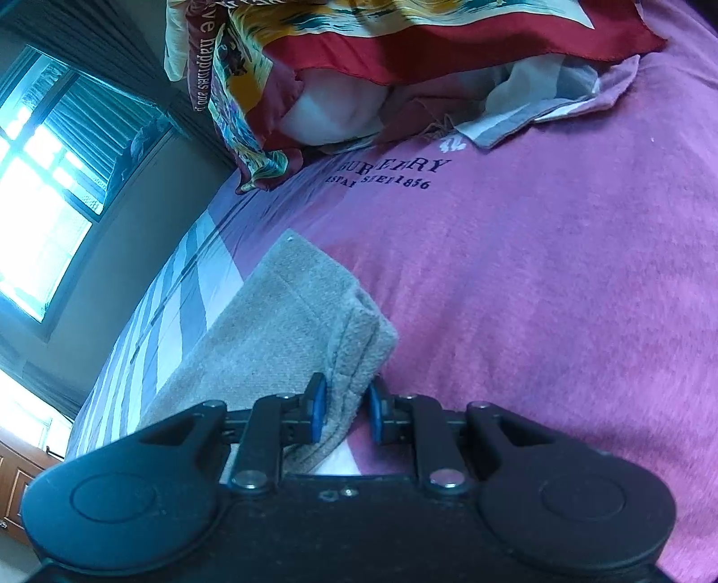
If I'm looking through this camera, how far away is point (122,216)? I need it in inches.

58 in.

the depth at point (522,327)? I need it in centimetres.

10 cm.

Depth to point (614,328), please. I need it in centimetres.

8 cm.

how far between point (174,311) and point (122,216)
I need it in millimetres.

1511 mm.

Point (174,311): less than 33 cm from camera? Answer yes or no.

No.

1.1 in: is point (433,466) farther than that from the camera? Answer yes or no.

Yes.

